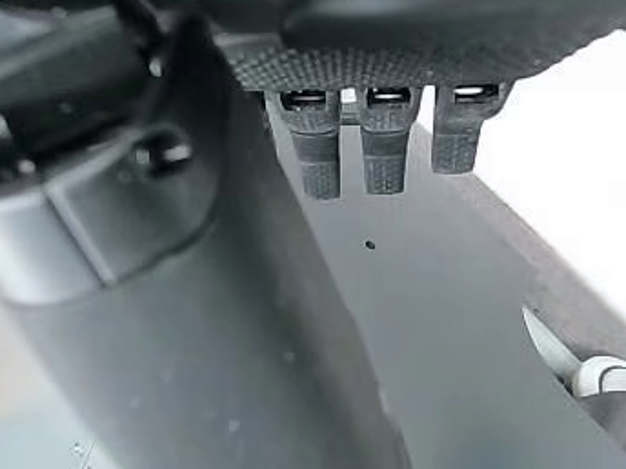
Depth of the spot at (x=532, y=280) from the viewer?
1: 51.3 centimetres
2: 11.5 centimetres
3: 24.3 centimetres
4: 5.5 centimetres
1: 51.3 centimetres
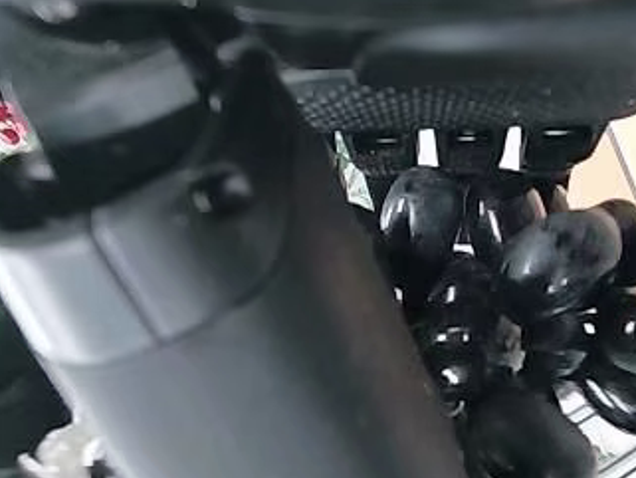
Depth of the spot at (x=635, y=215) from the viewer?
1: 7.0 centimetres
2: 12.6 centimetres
2: 12.6 centimetres
